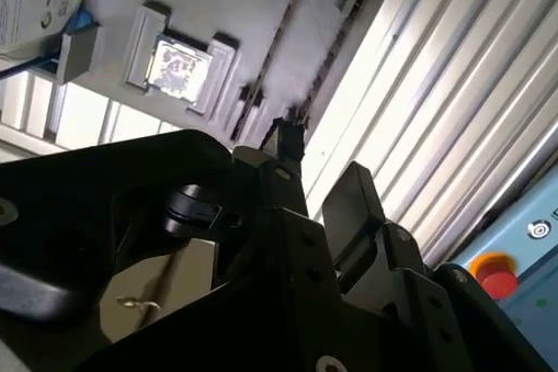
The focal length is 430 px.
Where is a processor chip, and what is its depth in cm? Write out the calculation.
Position in the image: (179, 67)
Edges: (152, 60), (204, 79)
Span in pixels = sqrt((204 - 152)^2 + (79 - 60)^2) = 55 px
Real span ≈ 3.6 cm
Distance = focal length * real span / span in pixels = 430 * 3.6 / 55 = 28.1 cm
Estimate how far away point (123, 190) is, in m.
0.083
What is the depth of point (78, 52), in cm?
26.9
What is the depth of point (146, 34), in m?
0.277
